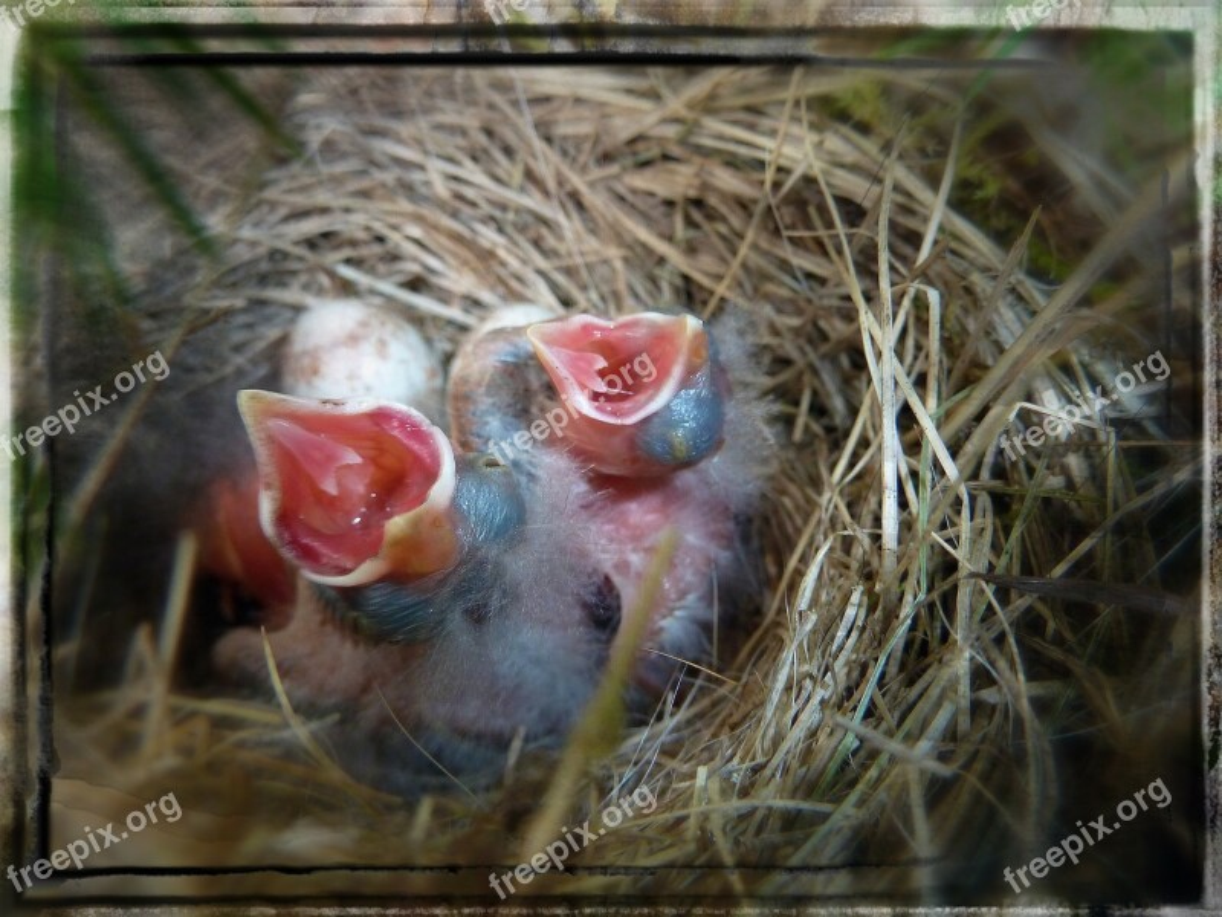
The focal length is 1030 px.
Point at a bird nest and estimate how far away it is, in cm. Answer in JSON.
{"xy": [856, 508], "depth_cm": 10.0}
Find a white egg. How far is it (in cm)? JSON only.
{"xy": [361, 356], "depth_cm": 10.1}
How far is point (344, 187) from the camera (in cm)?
11.8
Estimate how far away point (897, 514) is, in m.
0.091
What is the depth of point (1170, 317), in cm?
8.4
